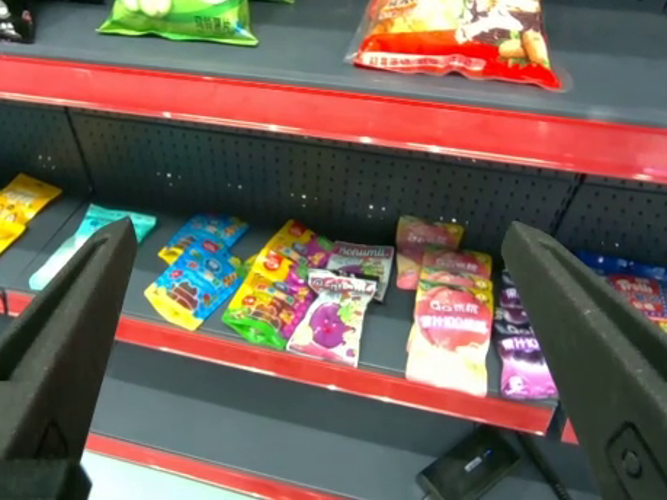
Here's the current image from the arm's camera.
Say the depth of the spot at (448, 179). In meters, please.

Looks like 0.778 m.

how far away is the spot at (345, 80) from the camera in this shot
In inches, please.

Approximately 16.1 in.

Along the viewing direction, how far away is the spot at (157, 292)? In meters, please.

Approximately 0.686 m.

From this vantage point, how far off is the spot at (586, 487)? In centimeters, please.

It's 95.8 cm away.

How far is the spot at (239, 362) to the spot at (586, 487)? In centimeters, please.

Straight line: 74.5 cm.

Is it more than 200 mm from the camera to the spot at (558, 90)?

Yes

